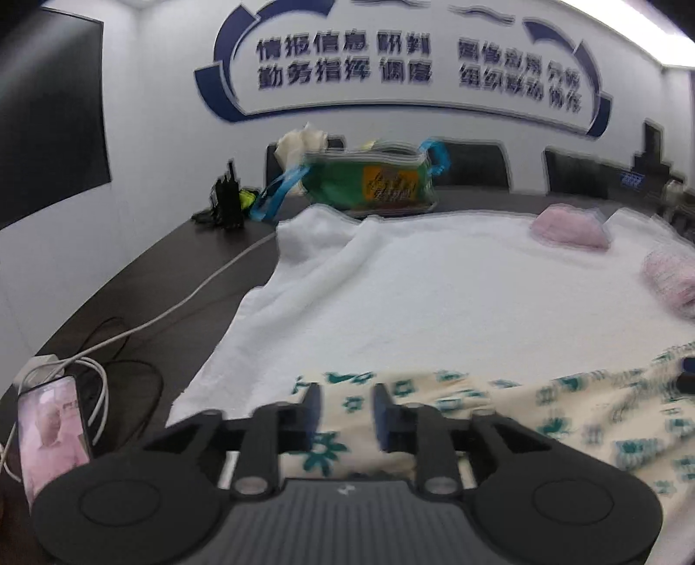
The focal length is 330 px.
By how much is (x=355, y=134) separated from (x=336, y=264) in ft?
7.861

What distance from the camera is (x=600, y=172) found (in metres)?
1.425

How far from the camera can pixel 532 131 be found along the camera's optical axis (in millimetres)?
2294

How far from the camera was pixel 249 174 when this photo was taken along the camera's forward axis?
2.445 metres

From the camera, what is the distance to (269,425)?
9.0cm

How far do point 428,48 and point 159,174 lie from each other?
2.536m

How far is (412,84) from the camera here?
83.56 inches

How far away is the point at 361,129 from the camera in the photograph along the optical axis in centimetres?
231.6

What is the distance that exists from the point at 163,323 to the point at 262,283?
14.3 cm

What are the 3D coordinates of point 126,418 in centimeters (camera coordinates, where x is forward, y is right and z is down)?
(21.7, -18.7, 8.8)

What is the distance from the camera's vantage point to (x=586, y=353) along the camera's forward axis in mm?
249

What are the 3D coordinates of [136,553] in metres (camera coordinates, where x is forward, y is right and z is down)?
(0.033, -0.035, 0.039)

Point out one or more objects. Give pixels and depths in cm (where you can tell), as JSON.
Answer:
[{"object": "dark table", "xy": [143, 278], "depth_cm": 48.3}, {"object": "lit phone", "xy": [52, 439]}]

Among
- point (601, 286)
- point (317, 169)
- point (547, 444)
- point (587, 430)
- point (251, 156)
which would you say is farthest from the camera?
point (251, 156)

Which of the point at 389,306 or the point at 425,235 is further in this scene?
the point at 425,235

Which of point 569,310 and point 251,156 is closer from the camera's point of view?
point 569,310

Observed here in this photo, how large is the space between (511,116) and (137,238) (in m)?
3.395

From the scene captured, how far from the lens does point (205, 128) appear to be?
86.15 inches
